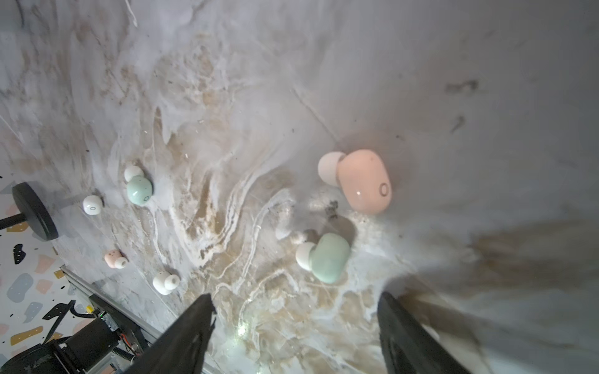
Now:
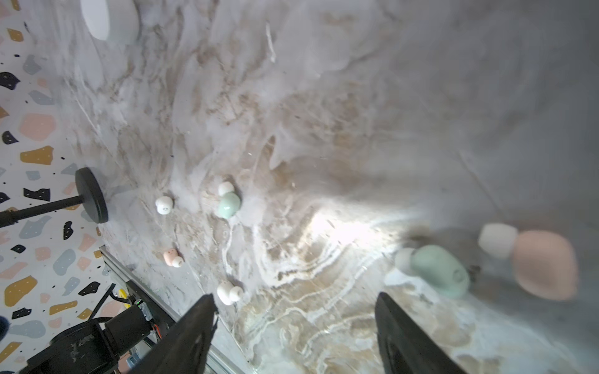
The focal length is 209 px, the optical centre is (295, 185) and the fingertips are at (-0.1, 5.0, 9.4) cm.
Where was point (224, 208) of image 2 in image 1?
[133, 194]
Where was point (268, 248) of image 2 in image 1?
[186, 228]
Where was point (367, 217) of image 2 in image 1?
[247, 174]
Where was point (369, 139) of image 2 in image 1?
[228, 91]
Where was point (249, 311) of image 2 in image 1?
[190, 297]
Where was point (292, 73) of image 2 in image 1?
[154, 35]
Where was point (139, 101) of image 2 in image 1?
[44, 96]
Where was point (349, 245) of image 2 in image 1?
[242, 207]
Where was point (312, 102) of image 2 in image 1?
[177, 63]
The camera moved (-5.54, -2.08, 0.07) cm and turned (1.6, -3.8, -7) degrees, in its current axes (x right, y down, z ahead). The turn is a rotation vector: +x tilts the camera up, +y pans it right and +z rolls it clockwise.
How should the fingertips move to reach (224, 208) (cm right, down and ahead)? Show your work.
In image 1: (133, 194)
Lens distortion: small
With the camera's turn undone = (133, 194) rotated by (-1.6, 3.8, 7) degrees = (154, 181)
Disparity in x = 154 - 224 = -70 px
Pixels from centre = 154 - 295 = -141 px
Depth = (focal length * move right - pixels from centre * move ahead) / disparity = (209 * (-5.54) - (-141) * 0.07) / (-70) = (-1157.86 - (-9.87)) / (-70) = -1147.99 / (-70) = 16.4 cm
Right of the camera = (x - centre x) * depth / focal length = (224 - 295) * 16.4 / 209 = -5.6 cm
Down from the camera = (y - centre y) * depth / focal length = (208 - 185) * 16.4 / 209 = 1.8 cm
From the fingertips = (right, down, depth) - fingertips = (-5.6, 1.8, 16.4) - (-0.1, 5.0, 9.4) = (-5.5, -3.2, 7.0) cm
Between the fingers? no
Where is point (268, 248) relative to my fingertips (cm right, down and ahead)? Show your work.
In image 1: (186, 228)
Lens distortion: small
With the camera's turn undone = (186, 228) rotated by (-1.6, 3.8, 7) degrees = (198, 220)
Disparity in x = 198 - 268 = -70 px
Pixels from centre = 198 - 295 = -97 px
Depth = (focal length * move right - pixels from centre * move ahead) / disparity = (209 * (-5.54) - (-97) * 0.07) / (-70) = (-1157.86 - (-6.79)) / (-70) = -1151.07 / (-70) = 16.4 cm
Right of the camera ≈ -2.1 cm
Down from the camera ≈ 4.6 cm
From the fingertips = (right, down, depth) - fingertips = (-2.1, 4.6, 16.4) - (-0.1, 5.0, 9.4) = (-2.0, -0.4, 7.0) cm
Between the fingers? no
